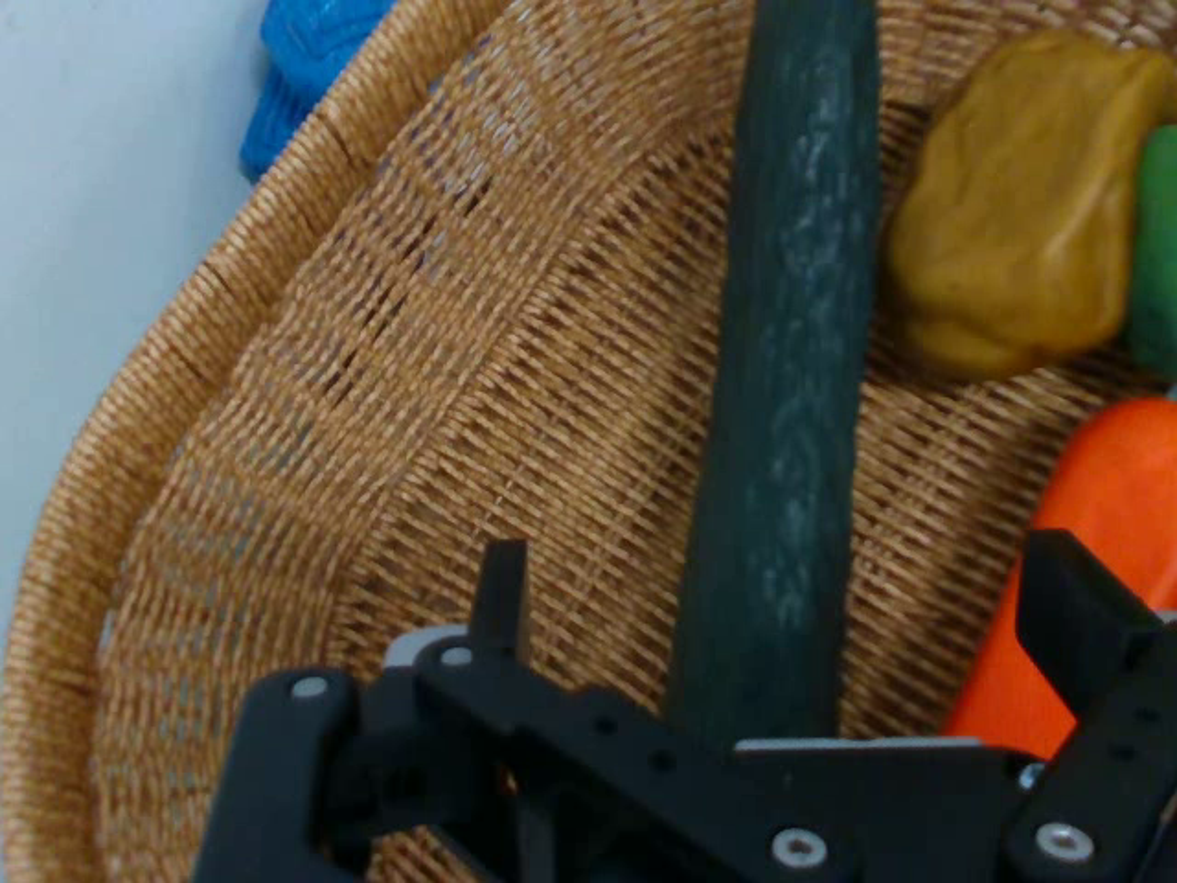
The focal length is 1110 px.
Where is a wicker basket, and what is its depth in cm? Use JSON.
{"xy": [438, 348], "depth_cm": 31.7}
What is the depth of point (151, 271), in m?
0.472
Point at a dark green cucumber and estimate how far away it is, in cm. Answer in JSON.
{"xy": [762, 607], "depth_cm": 23.2}
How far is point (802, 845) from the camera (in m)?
0.095
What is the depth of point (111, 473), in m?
0.260
